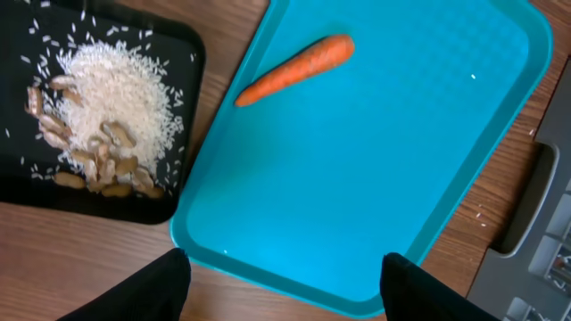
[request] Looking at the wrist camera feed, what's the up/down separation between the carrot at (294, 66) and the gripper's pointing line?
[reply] up 0.032 metres
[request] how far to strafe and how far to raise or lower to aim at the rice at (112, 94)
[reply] left 0.162 metres; up 0.010 metres
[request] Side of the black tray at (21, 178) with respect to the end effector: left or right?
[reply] left
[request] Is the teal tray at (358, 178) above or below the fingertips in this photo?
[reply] above
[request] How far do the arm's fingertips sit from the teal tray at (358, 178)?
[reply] 0.258 metres
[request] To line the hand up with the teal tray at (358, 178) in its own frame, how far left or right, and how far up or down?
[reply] right 0.084 metres; down 0.095 metres
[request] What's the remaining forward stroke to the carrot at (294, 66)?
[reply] 0.217 metres
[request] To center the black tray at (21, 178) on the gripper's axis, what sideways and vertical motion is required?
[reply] left 0.259 metres; down 0.067 metres
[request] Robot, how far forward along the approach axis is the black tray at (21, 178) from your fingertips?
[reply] 0.174 metres
